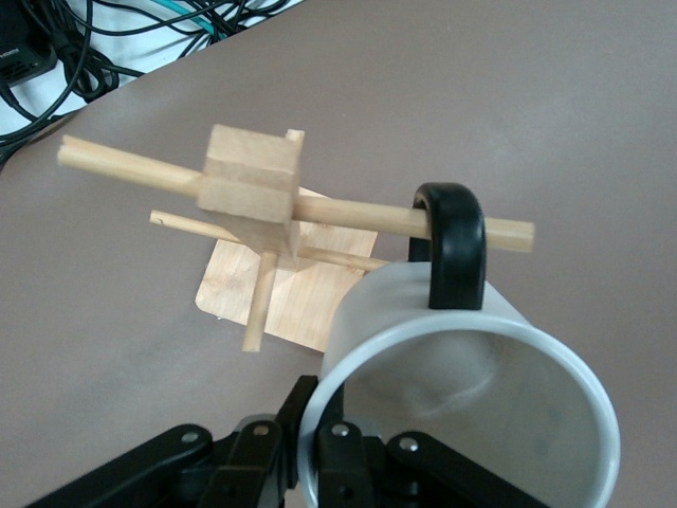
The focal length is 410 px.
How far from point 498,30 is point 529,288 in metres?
0.325

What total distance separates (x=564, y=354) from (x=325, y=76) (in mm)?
447

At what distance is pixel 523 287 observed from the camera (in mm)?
475

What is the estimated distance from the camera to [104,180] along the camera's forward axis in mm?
446

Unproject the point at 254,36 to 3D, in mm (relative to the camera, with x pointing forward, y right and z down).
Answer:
(480, -103, -262)

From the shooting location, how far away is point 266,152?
0.148 metres

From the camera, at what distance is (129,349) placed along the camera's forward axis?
0.429 metres

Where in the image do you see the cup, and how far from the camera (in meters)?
(467, 402), 0.199 meters

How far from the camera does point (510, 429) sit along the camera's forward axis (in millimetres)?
172

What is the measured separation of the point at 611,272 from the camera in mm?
487

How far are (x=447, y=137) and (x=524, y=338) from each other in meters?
0.414

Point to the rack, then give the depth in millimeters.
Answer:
(251, 186), 150 millimeters

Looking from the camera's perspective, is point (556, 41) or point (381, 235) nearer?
point (381, 235)

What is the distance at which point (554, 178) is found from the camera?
1.623 ft

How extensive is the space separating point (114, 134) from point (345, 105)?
26.2cm

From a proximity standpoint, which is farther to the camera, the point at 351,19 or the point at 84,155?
the point at 351,19

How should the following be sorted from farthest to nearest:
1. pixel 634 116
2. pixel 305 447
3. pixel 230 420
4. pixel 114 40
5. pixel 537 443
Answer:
pixel 634 116, pixel 114 40, pixel 230 420, pixel 537 443, pixel 305 447

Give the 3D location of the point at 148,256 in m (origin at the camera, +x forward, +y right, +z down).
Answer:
(0.441, -0.209, -0.002)

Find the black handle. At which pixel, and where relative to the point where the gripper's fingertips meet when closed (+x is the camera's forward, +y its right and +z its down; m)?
(449, 243), offset (-0.043, 0.042, -0.066)

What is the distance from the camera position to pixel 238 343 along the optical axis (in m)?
0.440
